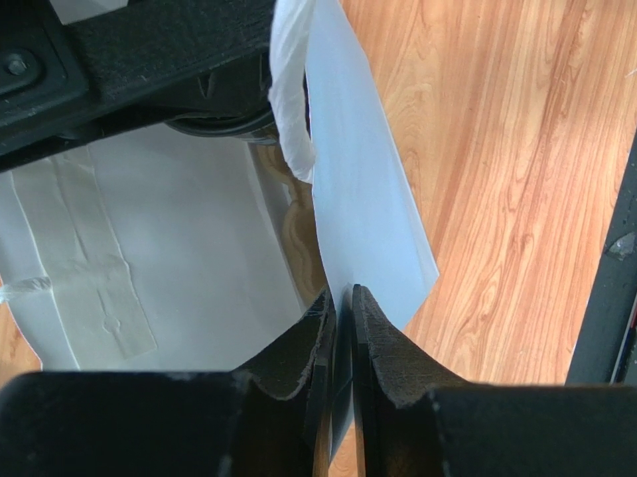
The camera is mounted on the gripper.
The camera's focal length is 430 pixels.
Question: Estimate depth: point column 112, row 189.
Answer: I'd estimate 8.5 inches.

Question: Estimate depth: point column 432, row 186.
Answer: I'd estimate 14.4 inches.

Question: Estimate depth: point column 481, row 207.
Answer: I'd estimate 13.9 inches.

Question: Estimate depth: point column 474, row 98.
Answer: I'd estimate 13.9 inches.

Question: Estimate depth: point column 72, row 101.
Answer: I'd estimate 3.8 inches.

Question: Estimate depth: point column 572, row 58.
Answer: I'd estimate 12.9 inches.

